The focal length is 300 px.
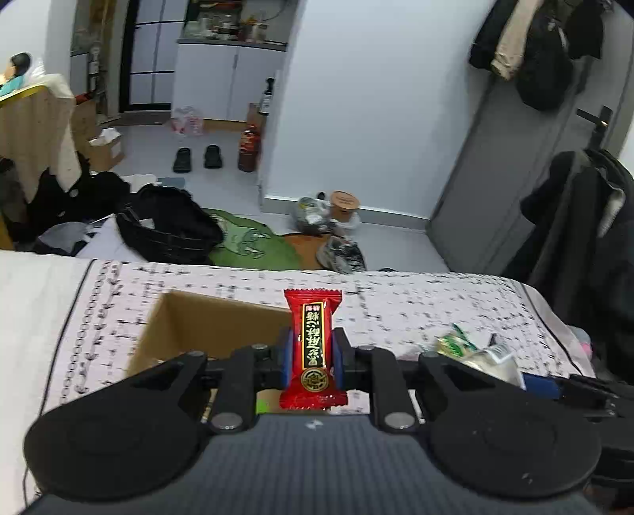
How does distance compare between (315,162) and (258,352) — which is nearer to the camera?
(258,352)

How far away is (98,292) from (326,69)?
111.5 cm

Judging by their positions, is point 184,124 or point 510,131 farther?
point 184,124

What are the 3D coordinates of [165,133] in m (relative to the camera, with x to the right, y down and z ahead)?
(-1.163, -1.025, 1.943)

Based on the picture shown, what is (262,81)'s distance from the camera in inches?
77.89

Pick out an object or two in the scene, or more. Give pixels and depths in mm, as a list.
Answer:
- cardboard box (206,329): 273 mm
- red candy bar (313,345): 141 mm

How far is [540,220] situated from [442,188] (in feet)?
2.97

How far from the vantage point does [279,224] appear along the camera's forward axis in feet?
4.40

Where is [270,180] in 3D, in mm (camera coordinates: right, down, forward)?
(-199, -384, 1319)

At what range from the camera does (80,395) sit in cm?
21.8

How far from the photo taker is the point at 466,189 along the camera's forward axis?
130.1 centimetres

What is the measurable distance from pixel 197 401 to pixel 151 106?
318.8cm

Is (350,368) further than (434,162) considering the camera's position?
No

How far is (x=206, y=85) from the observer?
1.91 metres

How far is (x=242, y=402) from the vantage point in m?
0.07

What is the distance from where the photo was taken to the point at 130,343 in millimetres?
289

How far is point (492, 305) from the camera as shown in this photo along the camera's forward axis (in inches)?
18.14

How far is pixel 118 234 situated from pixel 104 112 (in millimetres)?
2355
